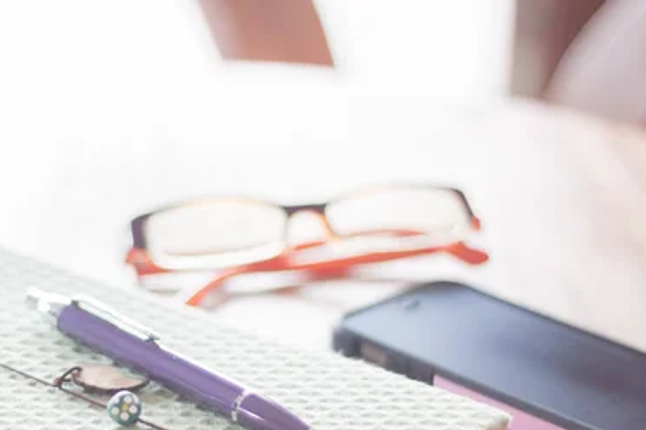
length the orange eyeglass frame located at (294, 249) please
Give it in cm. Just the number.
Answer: 13.8
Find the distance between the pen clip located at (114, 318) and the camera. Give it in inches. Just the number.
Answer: 27.0
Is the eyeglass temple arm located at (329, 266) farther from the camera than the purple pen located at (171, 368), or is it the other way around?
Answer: eyeglass temple arm
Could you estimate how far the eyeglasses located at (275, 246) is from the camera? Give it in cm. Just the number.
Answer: 81.9
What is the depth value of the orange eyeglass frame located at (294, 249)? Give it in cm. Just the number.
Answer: 82.0
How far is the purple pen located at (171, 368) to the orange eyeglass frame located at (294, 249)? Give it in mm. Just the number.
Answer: 169
